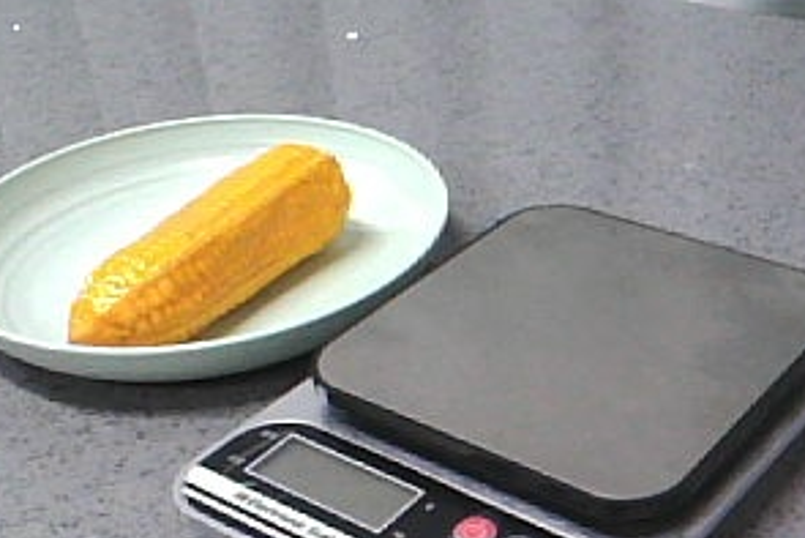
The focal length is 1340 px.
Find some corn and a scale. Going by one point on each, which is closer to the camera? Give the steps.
Corn: pixel (276, 208), depth ≈ 51.9 cm
Scale: pixel (495, 468), depth ≈ 39.4 cm
Compare the depths: 39.4 < 51.9
Answer: scale
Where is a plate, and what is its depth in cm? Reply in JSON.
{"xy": [23, 244], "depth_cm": 56.7}
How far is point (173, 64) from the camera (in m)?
0.737
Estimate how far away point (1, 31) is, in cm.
78.6
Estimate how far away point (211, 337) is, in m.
0.507
